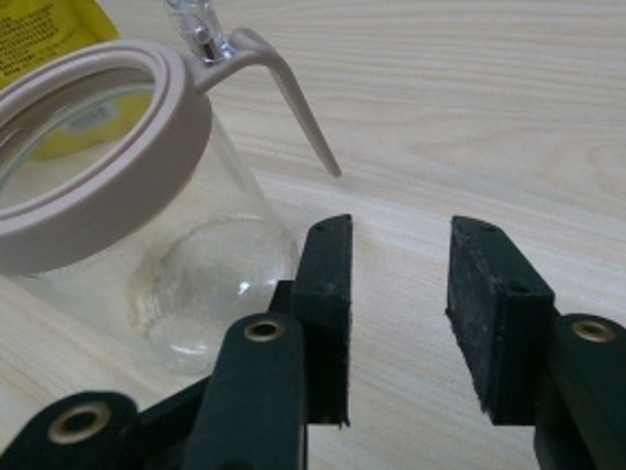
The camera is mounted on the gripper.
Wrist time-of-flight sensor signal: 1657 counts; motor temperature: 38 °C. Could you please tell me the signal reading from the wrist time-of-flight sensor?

The wrist time-of-flight sensor signal reads 1657 counts.

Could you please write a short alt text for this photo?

Two dark gripper jaws stand open over a pale wood-grain surface, beside a clear jar with a beige rim and a yellow item behind it.

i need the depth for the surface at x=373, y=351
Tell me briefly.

17.0 cm from the camera.

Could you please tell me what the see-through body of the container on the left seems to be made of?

It seems to be made of clear glass or plastic.

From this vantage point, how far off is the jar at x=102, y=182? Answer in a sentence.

It's roughly 11.5 cm from the lens.

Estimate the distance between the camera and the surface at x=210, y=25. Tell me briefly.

Looks like 13.3 cm.

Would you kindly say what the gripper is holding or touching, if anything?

The gripper doesn't appear to be holding anything, as there is an empty gap between its jaws.

